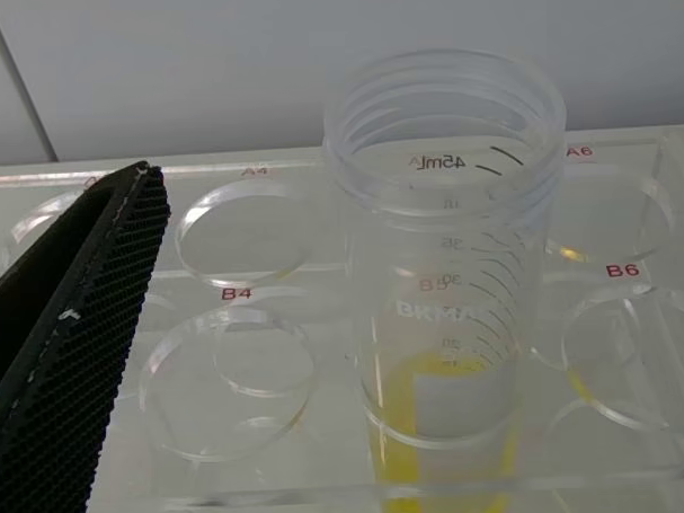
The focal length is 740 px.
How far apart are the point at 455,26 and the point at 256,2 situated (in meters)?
0.073

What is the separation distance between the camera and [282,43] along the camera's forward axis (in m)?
0.270

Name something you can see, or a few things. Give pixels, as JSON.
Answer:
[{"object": "upright yellow-filled tube", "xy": [443, 302]}]

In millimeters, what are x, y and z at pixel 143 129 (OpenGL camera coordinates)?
(-79, 52, -297)

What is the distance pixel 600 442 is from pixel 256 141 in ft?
0.592

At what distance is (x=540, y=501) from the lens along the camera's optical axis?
17.5 cm

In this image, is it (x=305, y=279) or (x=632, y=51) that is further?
(x=632, y=51)

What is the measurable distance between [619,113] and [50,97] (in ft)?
0.742

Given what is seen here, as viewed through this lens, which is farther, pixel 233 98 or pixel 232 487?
pixel 233 98

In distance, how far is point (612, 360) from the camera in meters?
0.198

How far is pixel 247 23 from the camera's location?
26.4cm

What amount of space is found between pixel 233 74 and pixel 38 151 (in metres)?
0.091

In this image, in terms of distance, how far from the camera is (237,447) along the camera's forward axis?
190 millimetres

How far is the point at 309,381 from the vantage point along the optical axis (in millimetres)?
203

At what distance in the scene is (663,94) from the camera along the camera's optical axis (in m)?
0.285

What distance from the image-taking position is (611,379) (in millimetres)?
195

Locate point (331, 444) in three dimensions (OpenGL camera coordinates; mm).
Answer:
(-2, -47, -189)
